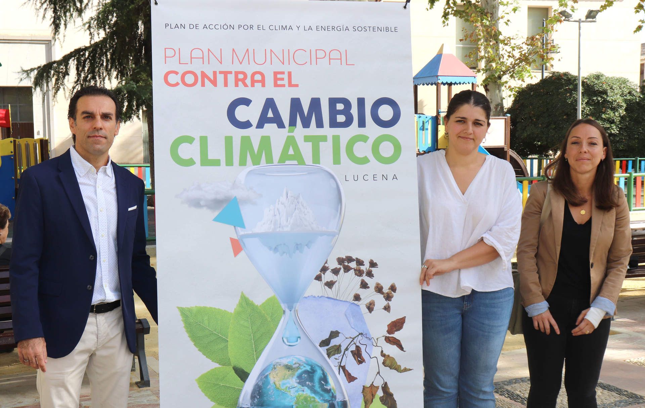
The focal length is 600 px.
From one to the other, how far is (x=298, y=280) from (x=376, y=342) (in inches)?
16.3

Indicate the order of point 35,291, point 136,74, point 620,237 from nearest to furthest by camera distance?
point 35,291 → point 620,237 → point 136,74

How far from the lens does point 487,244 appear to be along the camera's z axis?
243 cm

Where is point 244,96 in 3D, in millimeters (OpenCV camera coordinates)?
(-297, -406, 2266)

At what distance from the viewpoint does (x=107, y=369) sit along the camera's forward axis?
244cm

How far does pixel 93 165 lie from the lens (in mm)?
2400

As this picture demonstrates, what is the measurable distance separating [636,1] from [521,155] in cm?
729

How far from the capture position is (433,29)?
19609 mm

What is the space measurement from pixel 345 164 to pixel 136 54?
7575mm

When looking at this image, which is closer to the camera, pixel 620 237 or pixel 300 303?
pixel 300 303

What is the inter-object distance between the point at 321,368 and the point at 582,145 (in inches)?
61.9

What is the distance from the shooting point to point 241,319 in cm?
225

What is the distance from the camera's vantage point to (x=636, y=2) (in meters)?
21.6

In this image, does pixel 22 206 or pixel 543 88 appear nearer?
pixel 22 206

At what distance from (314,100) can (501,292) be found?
3.67 ft

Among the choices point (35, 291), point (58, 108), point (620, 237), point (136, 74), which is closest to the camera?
point (35, 291)

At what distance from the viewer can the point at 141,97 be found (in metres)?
7.79

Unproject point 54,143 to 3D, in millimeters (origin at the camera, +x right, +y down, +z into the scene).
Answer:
(-8535, -1926, 19047)

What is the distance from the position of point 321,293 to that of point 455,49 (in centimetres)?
1907

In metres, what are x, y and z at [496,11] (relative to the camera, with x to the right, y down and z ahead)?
(4.09, -4.54, 14.07)

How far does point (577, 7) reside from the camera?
22.3m

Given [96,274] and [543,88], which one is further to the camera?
[543,88]

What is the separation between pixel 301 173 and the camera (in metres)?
2.30
